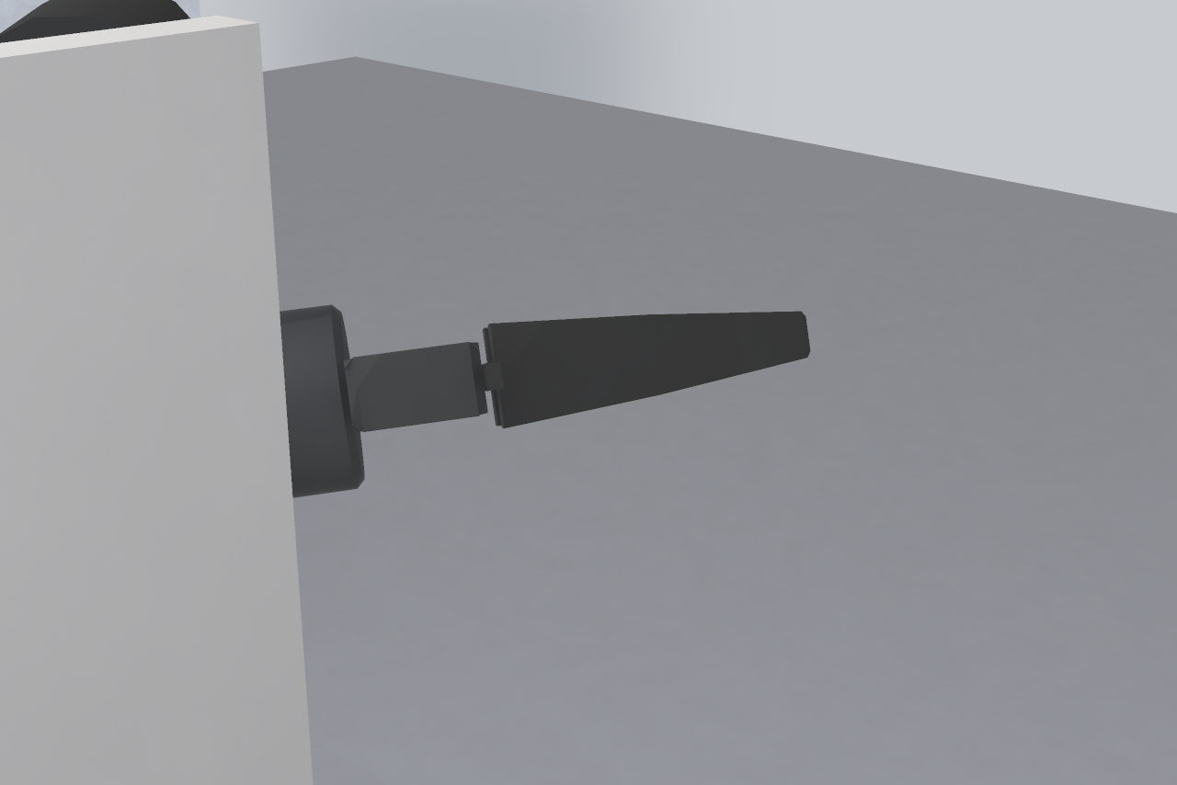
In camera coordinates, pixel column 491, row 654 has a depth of 7.6 feet.
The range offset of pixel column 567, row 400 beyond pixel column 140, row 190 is 0.4 feet.
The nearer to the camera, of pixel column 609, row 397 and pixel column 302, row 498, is pixel column 609, row 397.
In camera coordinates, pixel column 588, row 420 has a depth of 10.3 feet.
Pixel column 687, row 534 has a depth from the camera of 8.8 feet.
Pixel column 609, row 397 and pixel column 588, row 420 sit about 8.5 feet from each other.
